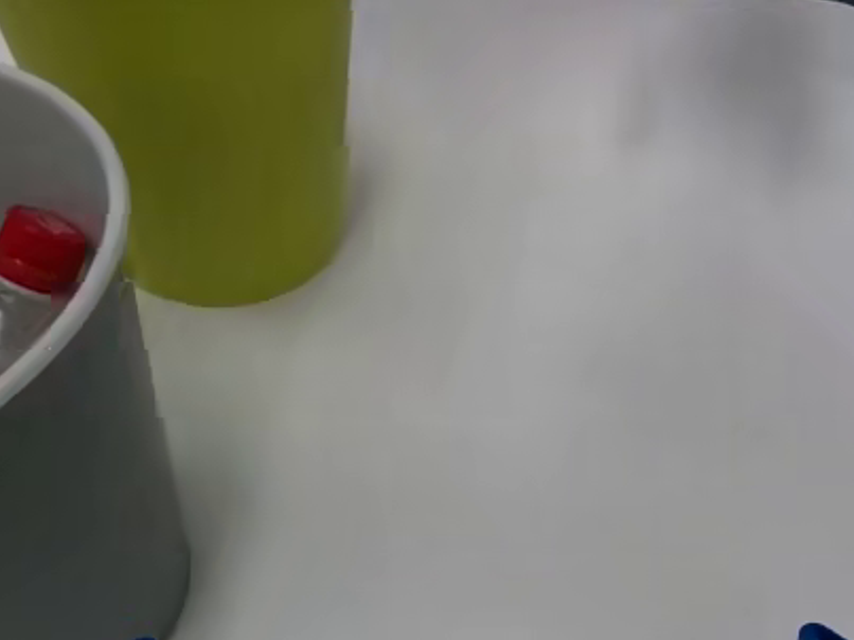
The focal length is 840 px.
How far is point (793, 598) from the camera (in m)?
0.442
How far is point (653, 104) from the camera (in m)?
0.707
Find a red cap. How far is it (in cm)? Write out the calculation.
Location: (26, 244)
Edges: (21, 285), (56, 215)
Size in the image = sqrt((56 - 21)^2 + (285 - 215)^2) = 78 px
Physical size ≈ 3.0 cm
Distance from the camera = focal length * physical size / size in the image = 840 * 3.0 / 78 = 32.3 cm
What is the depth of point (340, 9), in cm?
43.3
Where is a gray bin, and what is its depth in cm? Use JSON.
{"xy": [83, 532], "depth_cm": 28.9}
